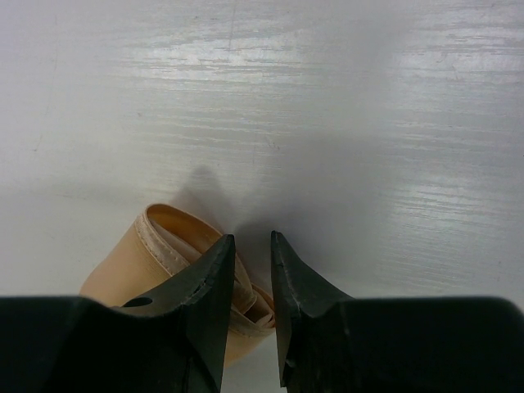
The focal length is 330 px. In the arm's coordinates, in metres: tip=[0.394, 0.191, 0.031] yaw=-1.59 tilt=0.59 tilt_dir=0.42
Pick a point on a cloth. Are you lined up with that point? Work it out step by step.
Cloth: at (166, 239)
Spot straight below the gripper: (253, 238)
Gap right in the picture ≈ -0.032 m
Gap up in the picture ≈ 0.006 m
Picture right, in the arm's axes = (cos(yaw), sin(yaw)) = (cos(-1.59), sin(-1.59)) = (-0.019, -1.000)
Picture up, in the arm's axes = (-sin(yaw), cos(yaw)) = (1.000, -0.019)
Move = gap right × picture right + gap up × picture up = -0.032 × (-0.019, -1.000) + 0.006 × (1.000, -0.019) = (0.007, 0.032) m
Target = tip + move = (0.394, 0.191) + (0.007, 0.032) = (0.401, 0.223) m
Distance to move = √(0.007² + 0.032²) = 0.033 m
Lined up (within 0.02 m)? 0.033 ≥ 0.02, so no
